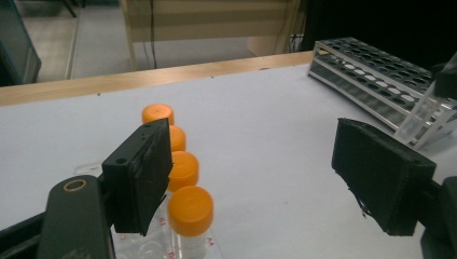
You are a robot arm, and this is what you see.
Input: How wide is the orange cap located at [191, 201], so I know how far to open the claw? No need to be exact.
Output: 0.02 meters
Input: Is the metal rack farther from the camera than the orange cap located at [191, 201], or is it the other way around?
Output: The metal rack
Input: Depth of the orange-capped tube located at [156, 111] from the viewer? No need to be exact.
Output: 0.16 meters
